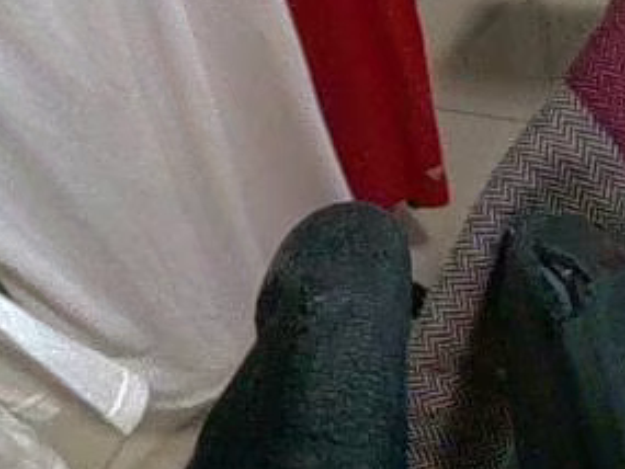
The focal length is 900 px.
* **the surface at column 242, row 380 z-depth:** 73 millimeters
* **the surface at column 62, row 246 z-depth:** 803 millimeters
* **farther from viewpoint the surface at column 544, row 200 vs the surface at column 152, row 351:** The surface at column 152, row 351
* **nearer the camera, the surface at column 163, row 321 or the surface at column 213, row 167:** The surface at column 213, row 167
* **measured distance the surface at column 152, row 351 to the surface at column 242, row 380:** 889 millimeters
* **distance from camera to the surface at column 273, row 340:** 75 millimeters
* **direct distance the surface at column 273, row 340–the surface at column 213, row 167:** 717 millimeters
